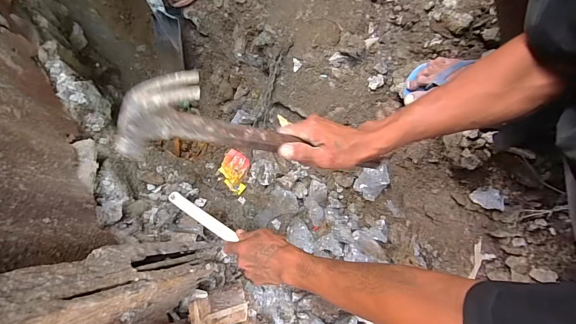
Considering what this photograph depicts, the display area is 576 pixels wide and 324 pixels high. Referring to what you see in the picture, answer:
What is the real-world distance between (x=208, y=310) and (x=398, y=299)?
12.53 inches

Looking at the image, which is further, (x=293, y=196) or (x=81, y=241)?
(x=293, y=196)

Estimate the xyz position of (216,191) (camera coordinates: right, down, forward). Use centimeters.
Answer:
(-16.3, 6.6, 70.8)

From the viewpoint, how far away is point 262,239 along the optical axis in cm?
47.8

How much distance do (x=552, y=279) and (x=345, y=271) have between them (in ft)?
1.348

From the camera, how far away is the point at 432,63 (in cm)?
57.0

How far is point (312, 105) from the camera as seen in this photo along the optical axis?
703 millimetres

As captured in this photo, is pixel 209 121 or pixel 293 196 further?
pixel 293 196

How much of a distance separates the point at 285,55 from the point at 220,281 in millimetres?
499

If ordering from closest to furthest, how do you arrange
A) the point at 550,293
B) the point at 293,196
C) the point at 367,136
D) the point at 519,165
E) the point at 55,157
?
the point at 550,293 → the point at 367,136 → the point at 55,157 → the point at 519,165 → the point at 293,196

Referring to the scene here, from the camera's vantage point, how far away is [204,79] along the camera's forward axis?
94.5 centimetres

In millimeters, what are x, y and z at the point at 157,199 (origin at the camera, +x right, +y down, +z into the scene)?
(-265, 75, 630)

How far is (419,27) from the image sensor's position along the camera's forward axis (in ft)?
2.056

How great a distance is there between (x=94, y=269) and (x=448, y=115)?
39.9 cm

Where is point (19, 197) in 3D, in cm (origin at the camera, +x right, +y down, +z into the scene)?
(-31.8, 4.2, 36.4)

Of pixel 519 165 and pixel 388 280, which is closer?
pixel 388 280

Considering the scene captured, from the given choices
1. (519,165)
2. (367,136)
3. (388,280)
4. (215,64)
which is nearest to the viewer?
(388,280)

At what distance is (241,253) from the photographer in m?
0.484

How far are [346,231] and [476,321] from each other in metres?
0.395

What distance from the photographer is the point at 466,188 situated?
0.578 meters

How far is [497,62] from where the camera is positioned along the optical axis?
35.2cm

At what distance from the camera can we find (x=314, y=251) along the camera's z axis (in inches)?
26.40

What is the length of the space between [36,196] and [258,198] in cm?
42.8
